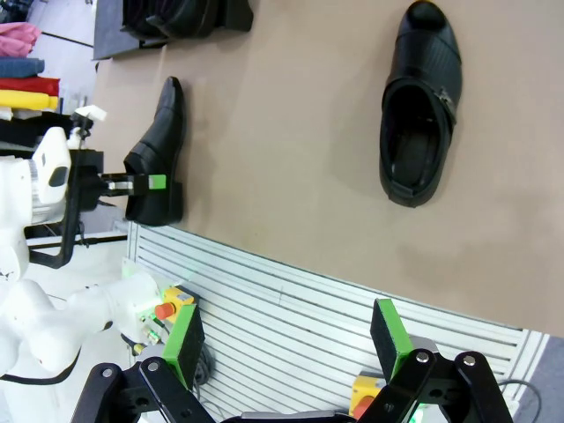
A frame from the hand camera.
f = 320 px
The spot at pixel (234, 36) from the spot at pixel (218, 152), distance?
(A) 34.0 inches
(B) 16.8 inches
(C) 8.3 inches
C
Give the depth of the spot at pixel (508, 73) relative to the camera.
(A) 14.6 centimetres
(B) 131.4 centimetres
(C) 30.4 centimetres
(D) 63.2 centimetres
C
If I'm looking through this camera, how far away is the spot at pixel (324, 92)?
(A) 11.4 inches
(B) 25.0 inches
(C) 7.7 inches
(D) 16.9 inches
D
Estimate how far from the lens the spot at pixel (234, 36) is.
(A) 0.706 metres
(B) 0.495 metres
B
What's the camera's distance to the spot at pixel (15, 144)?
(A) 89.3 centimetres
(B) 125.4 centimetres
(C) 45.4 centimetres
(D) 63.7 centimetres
B
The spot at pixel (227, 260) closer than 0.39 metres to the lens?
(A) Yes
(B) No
B
